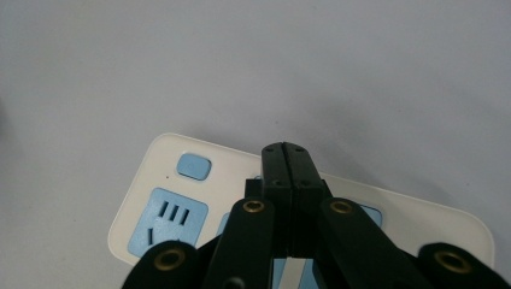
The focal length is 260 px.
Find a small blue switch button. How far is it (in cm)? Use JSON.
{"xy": [194, 166], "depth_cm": 13.8}
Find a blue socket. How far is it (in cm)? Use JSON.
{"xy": [166, 222], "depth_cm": 13.0}
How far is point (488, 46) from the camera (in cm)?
15.9
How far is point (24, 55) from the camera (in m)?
0.254
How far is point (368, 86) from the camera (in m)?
0.166
